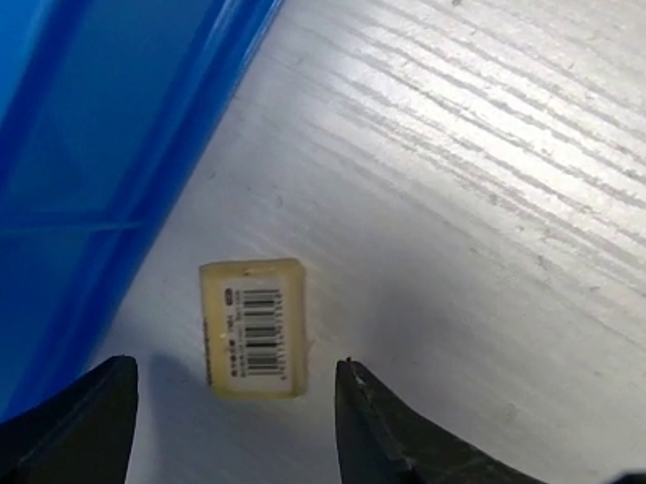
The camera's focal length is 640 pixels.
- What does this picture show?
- It shows a robot gripper's dark fingers near a small block with a barcode, which looks like an eraser, on a pale surface beside a blue plastic object.
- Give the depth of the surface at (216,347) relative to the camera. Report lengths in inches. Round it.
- Close to 6 inches.
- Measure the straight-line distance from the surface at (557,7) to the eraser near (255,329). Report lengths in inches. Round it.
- They're about 4 inches apart.
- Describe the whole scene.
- A small, pale yellowish block with a barcode label lies on a light grey, wood-grained surface. Part of a blue plastic object fills the upper left, and two dark gripper fingers reach in from the bottom on either side of the block. Light reflects off the surface toward the upper right.
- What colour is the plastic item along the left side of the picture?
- Bright blue
